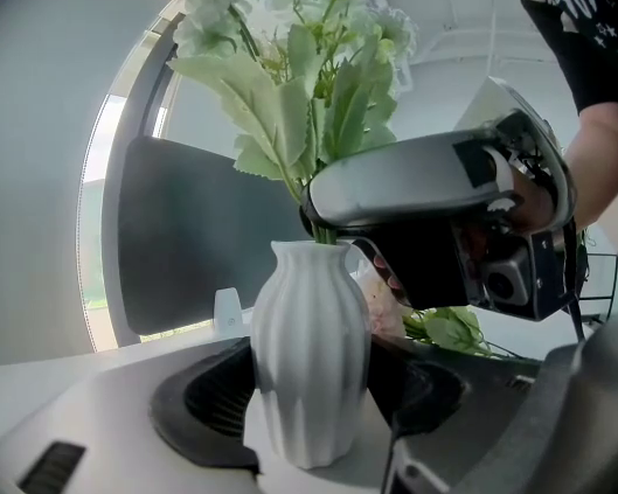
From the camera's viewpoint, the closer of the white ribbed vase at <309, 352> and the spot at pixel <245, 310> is the white ribbed vase at <309, 352>.
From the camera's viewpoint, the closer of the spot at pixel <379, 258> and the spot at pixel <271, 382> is the spot at pixel <271, 382>.
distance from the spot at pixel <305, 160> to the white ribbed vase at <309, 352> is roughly 0.081 m
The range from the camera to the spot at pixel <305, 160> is 0.076 m.
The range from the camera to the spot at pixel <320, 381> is 0.061 m.
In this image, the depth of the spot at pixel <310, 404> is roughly 0.061 m.
